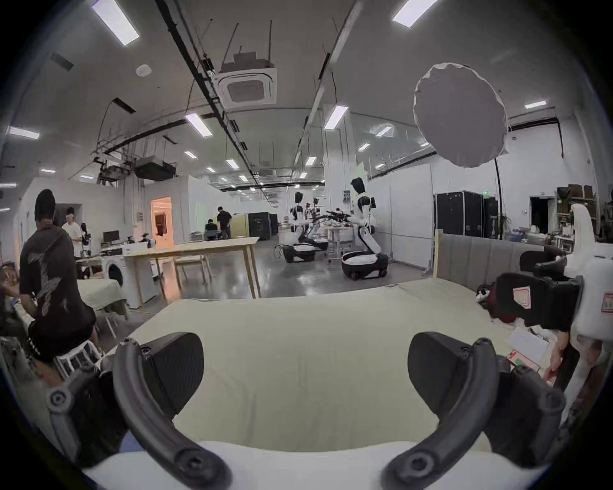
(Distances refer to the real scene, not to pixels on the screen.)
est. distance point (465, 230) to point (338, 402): 4.33 meters
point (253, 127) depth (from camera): 6.31 meters
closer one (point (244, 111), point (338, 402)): point (338, 402)
